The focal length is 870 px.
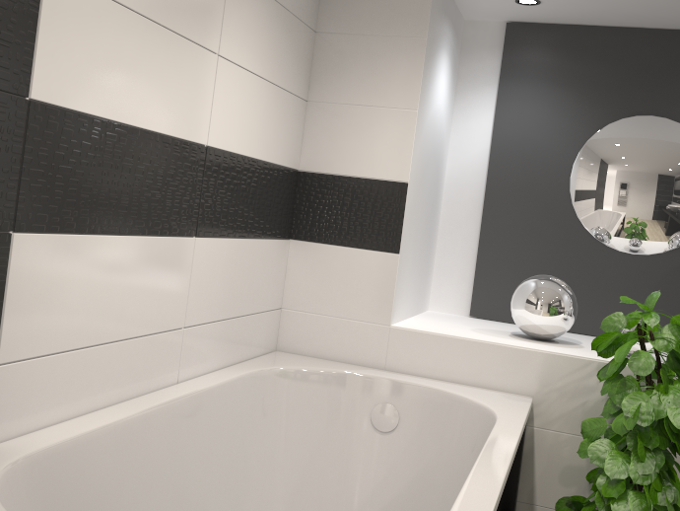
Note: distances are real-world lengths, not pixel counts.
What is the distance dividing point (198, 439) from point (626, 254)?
7.31 ft

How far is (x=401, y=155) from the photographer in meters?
3.39

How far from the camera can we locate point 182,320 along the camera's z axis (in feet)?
8.68

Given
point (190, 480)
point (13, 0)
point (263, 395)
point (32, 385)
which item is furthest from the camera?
point (263, 395)

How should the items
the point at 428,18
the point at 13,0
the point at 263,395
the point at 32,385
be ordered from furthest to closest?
the point at 428,18 → the point at 263,395 → the point at 32,385 → the point at 13,0

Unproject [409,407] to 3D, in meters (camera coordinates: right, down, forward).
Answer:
(0.25, 0.55, 3.22)

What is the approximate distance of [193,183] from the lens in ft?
8.48

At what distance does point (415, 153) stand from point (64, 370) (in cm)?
180

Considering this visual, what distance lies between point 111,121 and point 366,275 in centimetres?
154

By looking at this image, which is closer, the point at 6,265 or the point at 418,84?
the point at 6,265

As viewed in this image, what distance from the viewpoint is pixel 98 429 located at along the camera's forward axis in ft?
6.79

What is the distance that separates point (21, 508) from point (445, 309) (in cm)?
271

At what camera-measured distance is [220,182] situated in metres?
2.77

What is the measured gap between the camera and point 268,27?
118 inches

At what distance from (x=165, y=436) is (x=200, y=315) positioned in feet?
1.56

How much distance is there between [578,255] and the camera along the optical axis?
158 inches

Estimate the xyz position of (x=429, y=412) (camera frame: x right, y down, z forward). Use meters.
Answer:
(0.32, 0.56, 3.18)

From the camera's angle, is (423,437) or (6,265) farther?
(423,437)

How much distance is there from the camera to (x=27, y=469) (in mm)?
1794

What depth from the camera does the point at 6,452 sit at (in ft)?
5.86

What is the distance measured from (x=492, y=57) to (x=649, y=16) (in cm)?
72

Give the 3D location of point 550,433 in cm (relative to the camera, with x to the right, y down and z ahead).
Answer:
(76, 65, 325)

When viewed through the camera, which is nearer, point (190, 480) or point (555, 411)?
point (190, 480)
